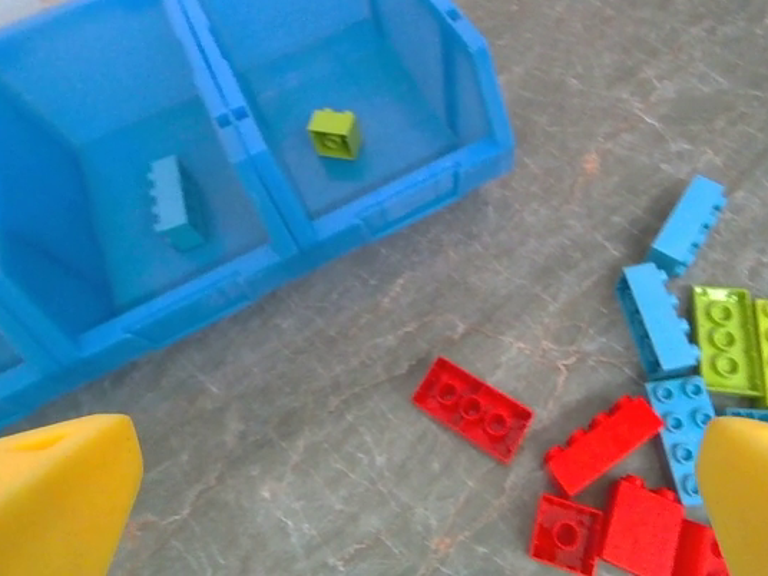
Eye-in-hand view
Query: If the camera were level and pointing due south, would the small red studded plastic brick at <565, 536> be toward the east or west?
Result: west
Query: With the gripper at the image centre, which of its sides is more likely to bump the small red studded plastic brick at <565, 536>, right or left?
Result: right
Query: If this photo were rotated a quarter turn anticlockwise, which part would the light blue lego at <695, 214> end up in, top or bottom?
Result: top
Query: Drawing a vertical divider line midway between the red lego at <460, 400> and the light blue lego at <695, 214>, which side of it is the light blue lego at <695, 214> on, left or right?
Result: right
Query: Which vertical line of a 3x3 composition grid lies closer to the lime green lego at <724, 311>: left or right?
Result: right
